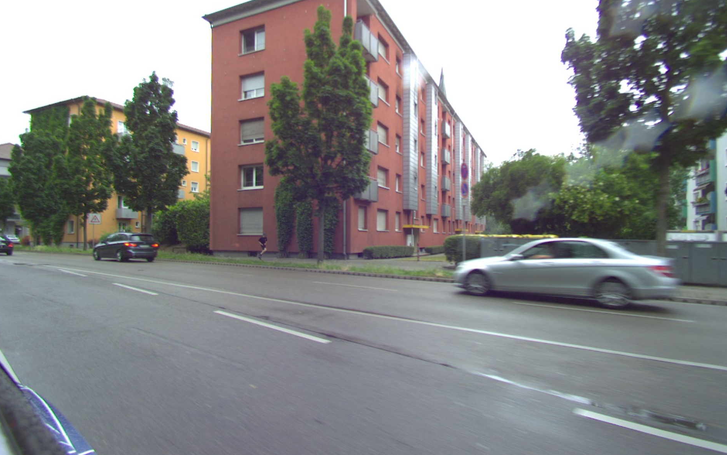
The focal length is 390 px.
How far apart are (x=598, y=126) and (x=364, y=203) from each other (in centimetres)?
1341

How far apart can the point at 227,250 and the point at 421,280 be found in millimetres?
15423

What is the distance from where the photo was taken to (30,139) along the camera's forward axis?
35880 mm

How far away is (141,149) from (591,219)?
26041 millimetres

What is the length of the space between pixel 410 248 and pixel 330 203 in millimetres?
10871

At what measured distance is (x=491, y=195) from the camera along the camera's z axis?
2461cm

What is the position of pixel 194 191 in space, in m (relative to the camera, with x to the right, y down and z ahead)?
(-23.39, -4.89, 53.26)

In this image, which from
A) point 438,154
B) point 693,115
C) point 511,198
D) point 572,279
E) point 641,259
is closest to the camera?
point 641,259

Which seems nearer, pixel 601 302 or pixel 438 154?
pixel 601 302

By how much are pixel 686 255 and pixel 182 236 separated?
87.8ft

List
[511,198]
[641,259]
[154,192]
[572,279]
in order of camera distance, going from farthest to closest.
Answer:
[154,192]
[511,198]
[572,279]
[641,259]

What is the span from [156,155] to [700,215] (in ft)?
157

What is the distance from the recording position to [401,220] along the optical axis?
28234mm

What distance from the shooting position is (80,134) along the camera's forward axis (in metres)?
30.7

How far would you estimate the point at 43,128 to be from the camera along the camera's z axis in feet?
140

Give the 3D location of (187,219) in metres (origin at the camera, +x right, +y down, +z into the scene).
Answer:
(-11.99, -0.49, 26.20)

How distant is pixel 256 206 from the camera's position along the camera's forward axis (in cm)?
2339

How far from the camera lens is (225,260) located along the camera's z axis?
20.6m

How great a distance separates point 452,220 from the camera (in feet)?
143

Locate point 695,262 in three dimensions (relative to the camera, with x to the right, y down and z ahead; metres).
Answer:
(5.99, 0.61, 7.02)

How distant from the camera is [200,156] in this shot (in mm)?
53835

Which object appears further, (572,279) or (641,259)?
(572,279)

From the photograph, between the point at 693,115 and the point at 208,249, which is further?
the point at 208,249
